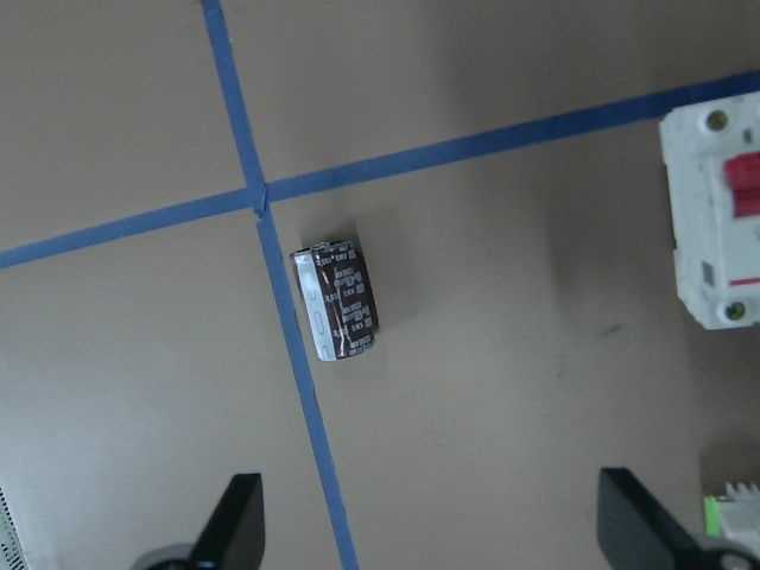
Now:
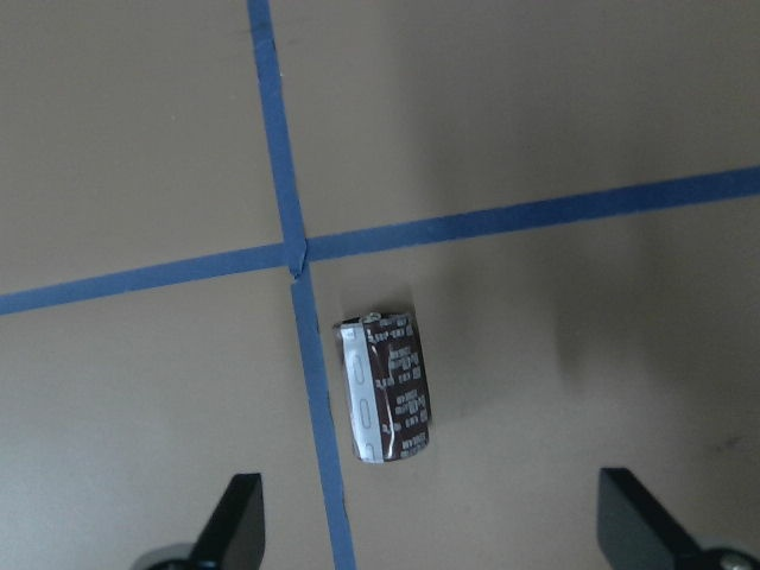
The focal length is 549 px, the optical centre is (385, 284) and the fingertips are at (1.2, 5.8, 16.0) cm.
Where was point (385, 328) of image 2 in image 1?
[330, 253]
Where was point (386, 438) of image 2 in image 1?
[337, 341]
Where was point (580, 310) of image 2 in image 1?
[491, 230]
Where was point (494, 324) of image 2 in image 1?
[423, 245]
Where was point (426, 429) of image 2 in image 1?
[371, 332]
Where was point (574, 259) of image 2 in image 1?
[483, 187]
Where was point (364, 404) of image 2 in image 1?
[317, 316]
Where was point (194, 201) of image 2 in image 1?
[167, 156]
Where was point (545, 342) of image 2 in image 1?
[465, 258]
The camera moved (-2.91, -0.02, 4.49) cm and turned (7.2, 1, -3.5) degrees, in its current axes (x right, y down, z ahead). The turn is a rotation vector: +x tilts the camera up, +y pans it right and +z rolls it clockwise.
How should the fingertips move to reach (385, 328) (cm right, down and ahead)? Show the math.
Same point in image 1: (330, 253)
Lens distortion: small
With the camera's turn undone = (330, 253) rotated by (-7.2, -1, 3.5) degrees = (320, 318)
Parallax in x = 320 - 385 = -65 px
Pixels from centre = 320 - 385 = -65 px
Depth = (focal length * move right - pixels from centre * move ahead) / parallax = (549 * (-2.91) - (-65) * 4.49) / (-65) = (-1597.59 - (-291.85)) / (-65) = -1305.74 / (-65) = 20.1 cm
Right of the camera = (x - centre x) * depth / focal length = (385 - 385) * 20.1 / 549 = 0.0 cm
Down from the camera = (y - centre y) * depth / focal length = (328 - 284) * 20.1 / 549 = 1.6 cm
From the fingertips = (right, down, depth) - fingertips = (0.0, 1.6, 20.1) - (1.2, 5.8, 16.0) = (-1.2, -4.2, 4.1) cm
Would closing now pinch that exact spot? no
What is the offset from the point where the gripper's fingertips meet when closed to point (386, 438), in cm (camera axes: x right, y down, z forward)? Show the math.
Same point in image 1: (337, 341)
Lens distortion: small
With the camera's turn undone = (337, 341) rotated by (-7.2, -1, 3.5) degrees = (321, 409)
Parallax in x = 321 - 386 = -65 px
Pixels from centre = 321 - 385 = -64 px
Depth = (focal length * move right - pixels from centre * move ahead) / parallax = (549 * (-2.91) - (-64) * 4.49) / (-65) = (-1597.59 - (-287.36)) / (-65) = -1310.23 / (-65) = 20.2 cm
Right of the camera = (x - centre x) * depth / focal length = (386 - 385) * 20.2 / 549 = 0.0 cm
Down from the camera = (y - centre y) * depth / focal length = (438 - 284) * 20.2 / 549 = 5.7 cm
From the fingertips = (right, down, depth) - fingertips = (0.0, 5.7, 20.2) - (1.2, 5.8, 16.0) = (-1.2, -0.1, 4.2) cm
Would closing now pinch that exact spot? no
